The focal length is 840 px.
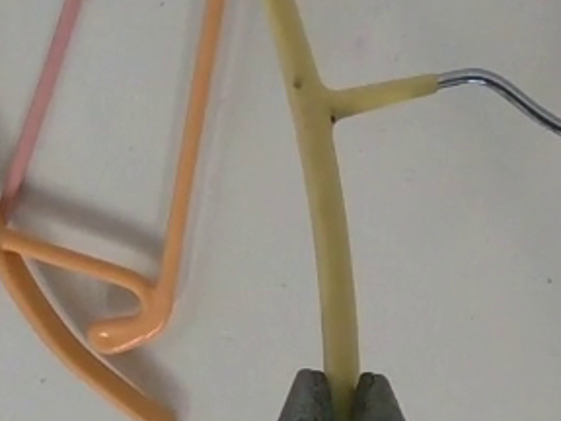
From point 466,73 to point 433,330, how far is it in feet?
0.251

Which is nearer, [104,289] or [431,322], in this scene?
[431,322]

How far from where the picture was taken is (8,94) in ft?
0.903

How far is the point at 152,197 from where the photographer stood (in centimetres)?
26.8

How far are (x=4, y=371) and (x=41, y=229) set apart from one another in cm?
5.4

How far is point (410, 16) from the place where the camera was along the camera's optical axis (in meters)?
0.238

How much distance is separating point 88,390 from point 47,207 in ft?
0.207

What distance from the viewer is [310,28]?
24.6cm

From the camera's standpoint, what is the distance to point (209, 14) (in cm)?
25.3

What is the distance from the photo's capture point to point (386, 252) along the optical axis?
25.1cm

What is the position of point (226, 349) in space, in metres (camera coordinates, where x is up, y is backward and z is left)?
(-0.045, -0.271, 0.017)

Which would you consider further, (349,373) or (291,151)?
(291,151)

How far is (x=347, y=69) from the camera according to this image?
24.5 centimetres

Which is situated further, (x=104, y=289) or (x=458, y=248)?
(x=104, y=289)

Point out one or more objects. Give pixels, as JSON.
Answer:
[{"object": "yellow hanger", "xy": [310, 90]}]

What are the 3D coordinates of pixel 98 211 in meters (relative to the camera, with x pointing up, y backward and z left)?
(-0.001, -0.274, 0.057)

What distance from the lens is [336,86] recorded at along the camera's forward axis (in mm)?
246

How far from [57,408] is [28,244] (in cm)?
6.1
